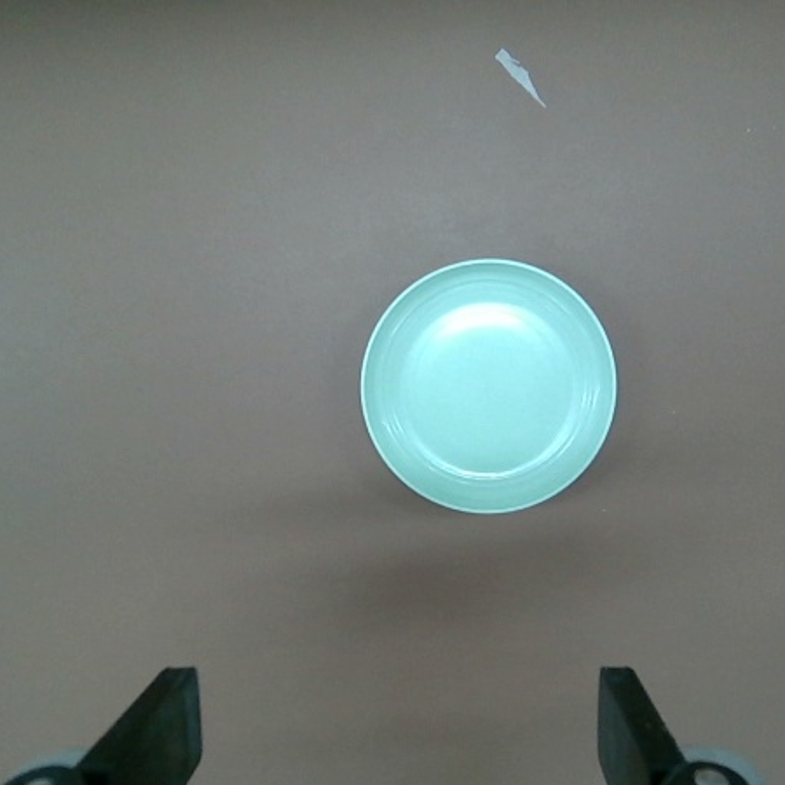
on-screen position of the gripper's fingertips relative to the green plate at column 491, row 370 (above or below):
below
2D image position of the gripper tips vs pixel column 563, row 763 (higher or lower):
higher
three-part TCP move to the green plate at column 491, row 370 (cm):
right: 4.7; up: 7.3; forward: 38.1
